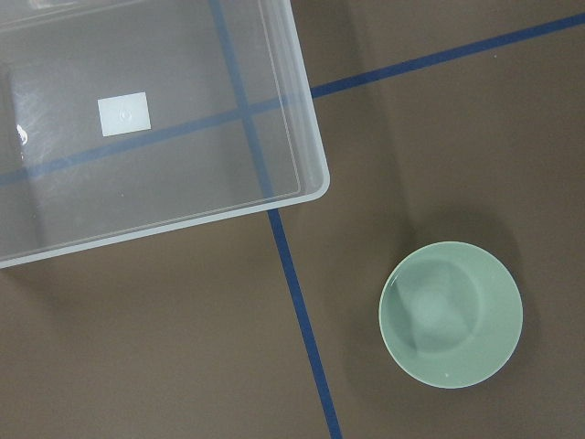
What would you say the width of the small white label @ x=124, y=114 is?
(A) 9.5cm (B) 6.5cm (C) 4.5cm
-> C
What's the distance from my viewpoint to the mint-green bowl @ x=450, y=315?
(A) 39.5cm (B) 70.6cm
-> A
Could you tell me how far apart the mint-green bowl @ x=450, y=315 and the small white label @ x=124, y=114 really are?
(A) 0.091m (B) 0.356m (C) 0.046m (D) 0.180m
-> B
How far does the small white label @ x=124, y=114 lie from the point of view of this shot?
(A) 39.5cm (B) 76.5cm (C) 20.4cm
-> A
